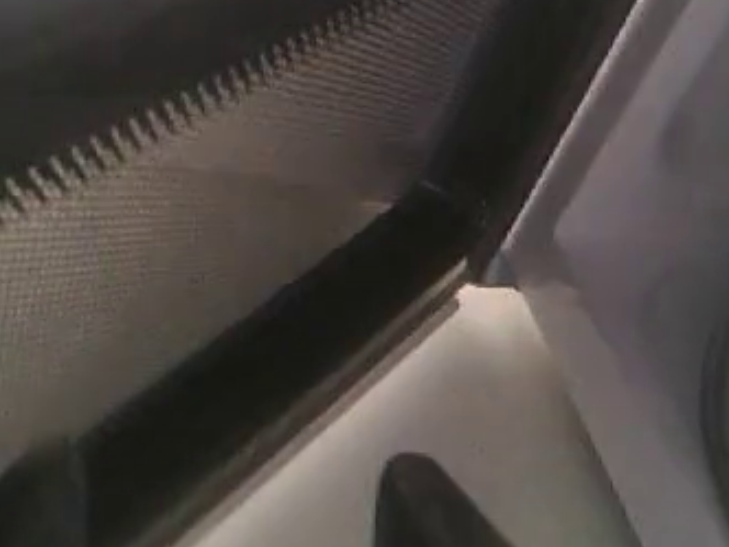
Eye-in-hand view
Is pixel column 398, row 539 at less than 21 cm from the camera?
Yes
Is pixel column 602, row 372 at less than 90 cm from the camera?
Yes
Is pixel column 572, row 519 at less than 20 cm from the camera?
No
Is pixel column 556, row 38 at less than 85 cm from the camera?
Yes
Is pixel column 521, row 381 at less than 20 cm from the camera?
No
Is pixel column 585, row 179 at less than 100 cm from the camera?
Yes
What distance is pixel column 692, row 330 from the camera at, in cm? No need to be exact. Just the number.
43
